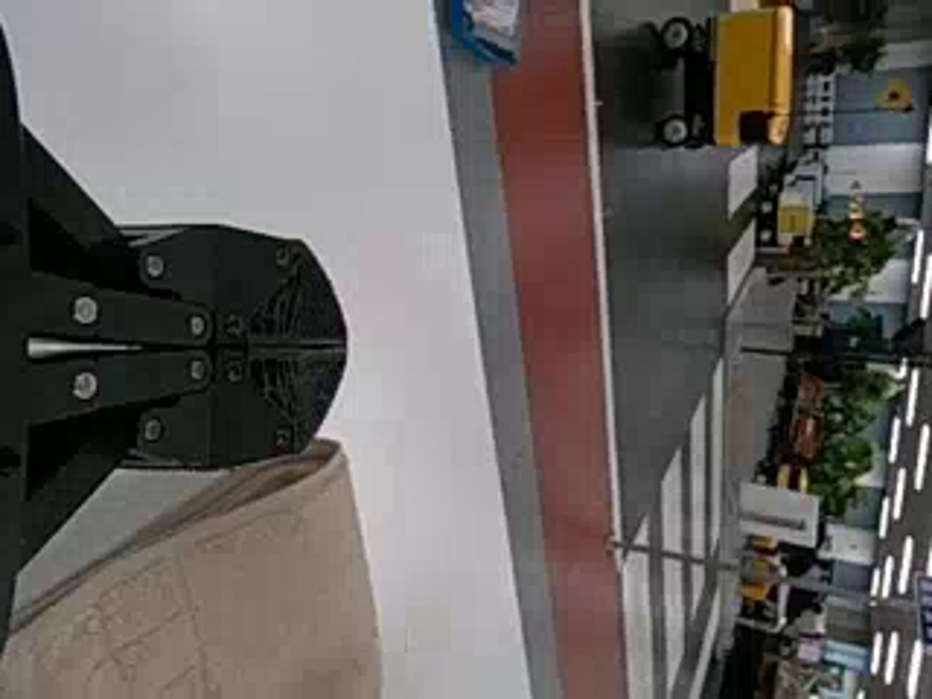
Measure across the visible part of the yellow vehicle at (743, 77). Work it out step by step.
Real size ≈ 64.9 cm
Edges: (685, 77), (790, 77)
Apparent size = 790 - 685 = 105 px
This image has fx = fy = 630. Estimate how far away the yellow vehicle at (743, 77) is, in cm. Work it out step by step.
Depth = focal length * real size / apparent size = 630 * 64.9 / 105 = 389.4 cm
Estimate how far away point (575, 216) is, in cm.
287.9
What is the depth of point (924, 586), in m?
2.99
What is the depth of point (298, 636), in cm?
32.1
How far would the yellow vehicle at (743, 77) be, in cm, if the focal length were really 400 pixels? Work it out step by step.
Depth = focal length * real size / apparent size = 400 * 64.9 / 105 = 247.2 cm
